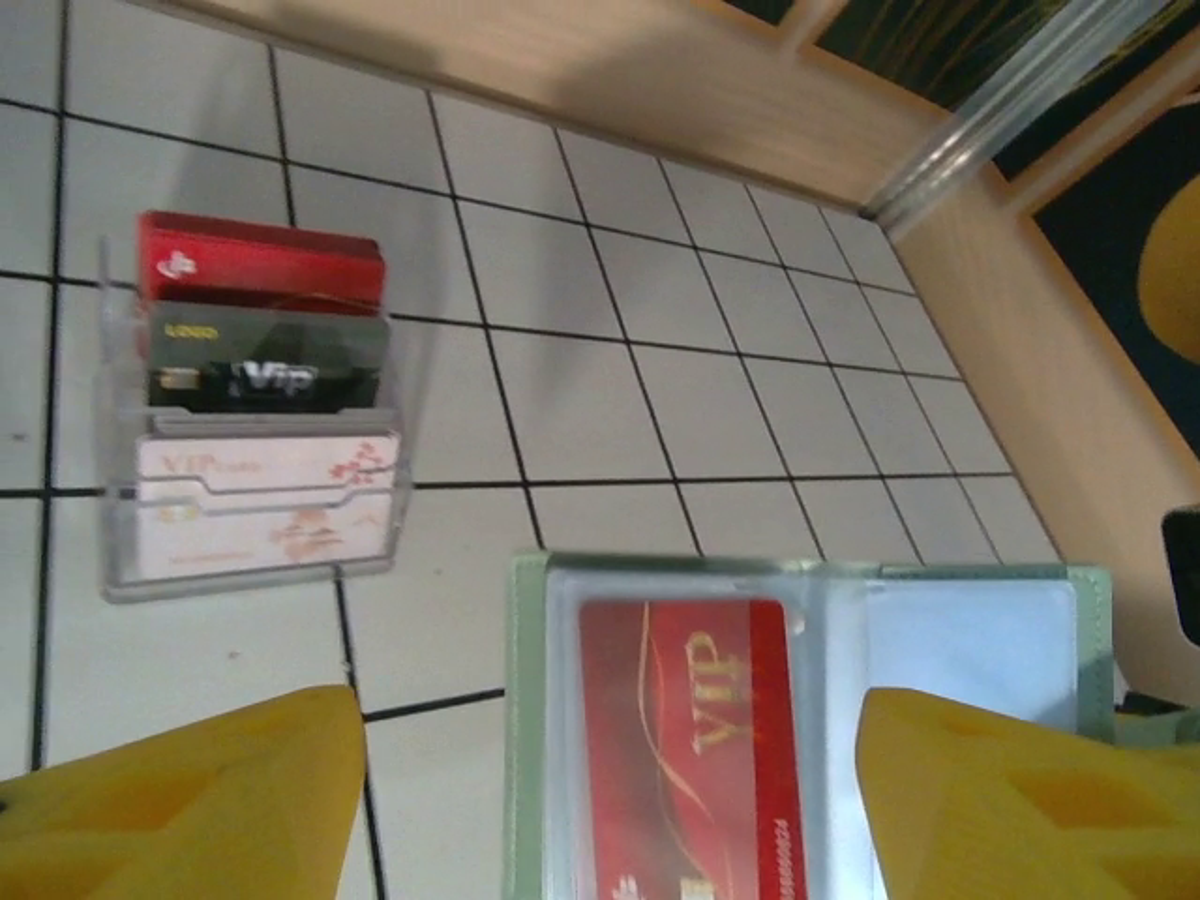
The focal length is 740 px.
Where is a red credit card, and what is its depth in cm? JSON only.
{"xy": [694, 782], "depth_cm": 16.8}
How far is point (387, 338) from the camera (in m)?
0.303
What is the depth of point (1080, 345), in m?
0.669
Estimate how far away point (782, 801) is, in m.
0.171
